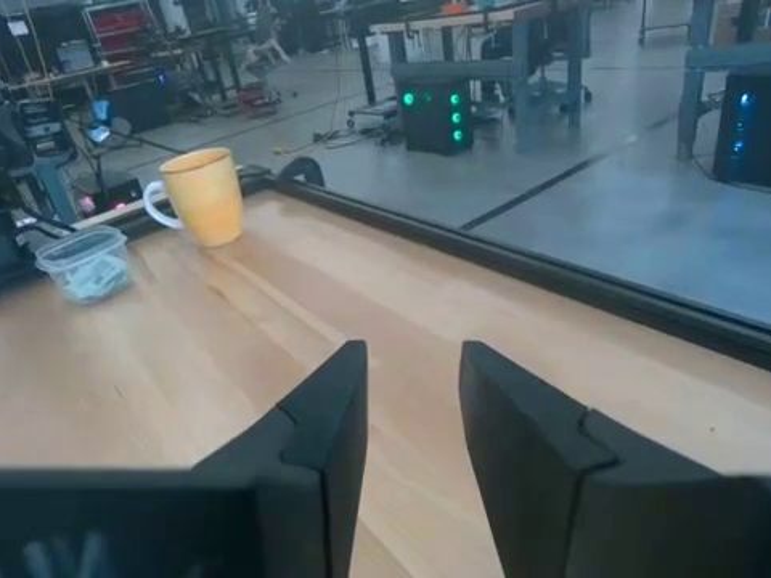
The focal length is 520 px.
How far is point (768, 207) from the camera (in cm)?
229.4
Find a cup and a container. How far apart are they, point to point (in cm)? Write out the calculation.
Cup: at (199, 183), depth ≈ 59.6 cm
Container: at (85, 259), depth ≈ 54.4 cm
Gap in the image plane ≈ 13.7 cm
Depth gap = 59.6 - 54.4 = 5.2 cm
Total distance = √(gap in the image plane² + depth gap²) = √(13.7² + 5.2²) = 14.7 cm
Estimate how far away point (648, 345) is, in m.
0.355
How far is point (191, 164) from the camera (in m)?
0.643
